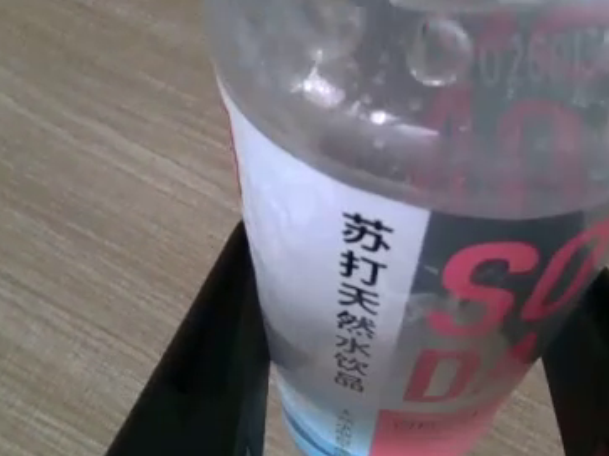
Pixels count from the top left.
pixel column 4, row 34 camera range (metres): 0.257
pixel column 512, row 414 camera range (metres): 0.188
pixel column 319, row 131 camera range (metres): 0.058
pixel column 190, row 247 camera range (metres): 0.217
